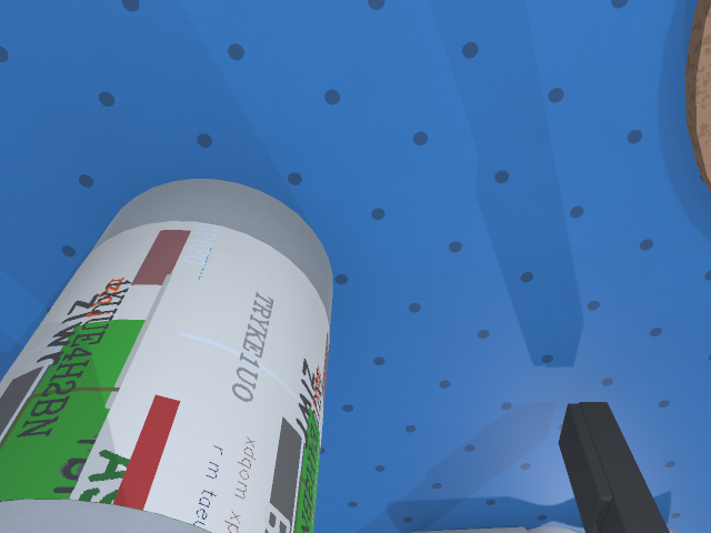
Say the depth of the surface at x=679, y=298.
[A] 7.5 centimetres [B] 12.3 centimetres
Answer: B
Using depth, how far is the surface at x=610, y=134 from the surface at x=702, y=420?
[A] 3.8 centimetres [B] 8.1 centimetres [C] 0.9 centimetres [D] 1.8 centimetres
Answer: B
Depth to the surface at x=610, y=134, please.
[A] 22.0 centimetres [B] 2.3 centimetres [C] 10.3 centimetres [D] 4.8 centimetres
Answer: C
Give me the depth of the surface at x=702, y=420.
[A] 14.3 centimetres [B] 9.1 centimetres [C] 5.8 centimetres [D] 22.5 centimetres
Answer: A
